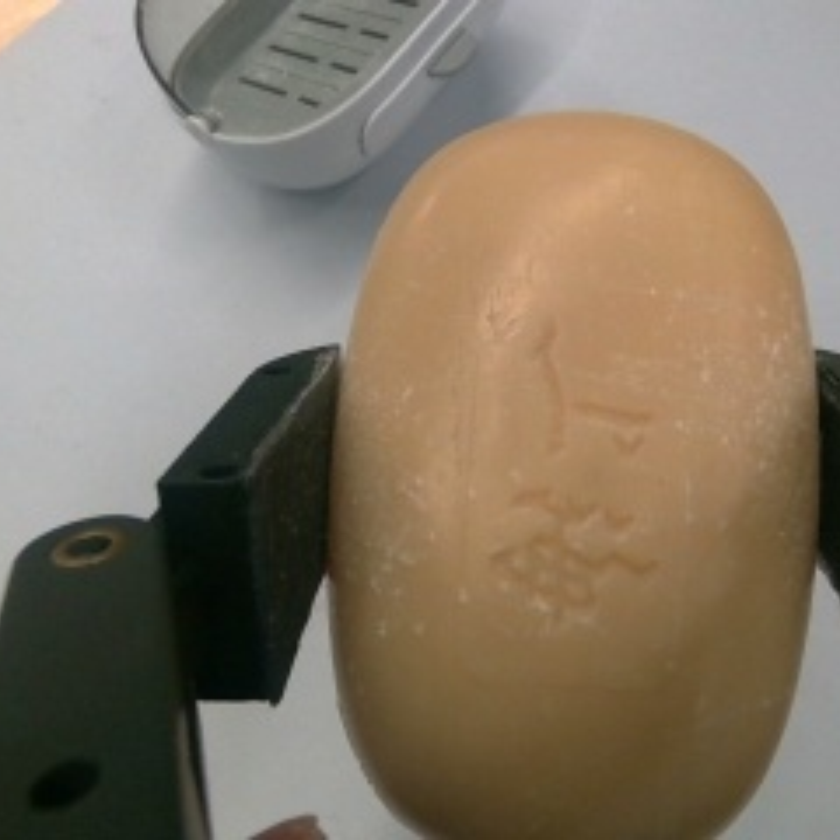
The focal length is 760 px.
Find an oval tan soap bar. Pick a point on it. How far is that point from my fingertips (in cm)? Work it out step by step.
Where the fingertips would meet: pixel (551, 387), depth ≈ 10.8 cm
Oval tan soap bar: pixel (575, 446), depth ≈ 8.1 cm
Forward = object depth - fingertip depth = 8.1 - 10.8 = -2.7 cm
Right of the fingertips ≈ 0.1 cm
Down from the fingertips ≈ 0.7 cm
Total distance = √(forward² + right² + down²) = √((-2.7)² + 0.1² + 0.7²) = 2.8 cm
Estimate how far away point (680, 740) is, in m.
0.08
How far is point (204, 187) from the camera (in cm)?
27.9
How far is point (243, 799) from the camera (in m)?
0.21
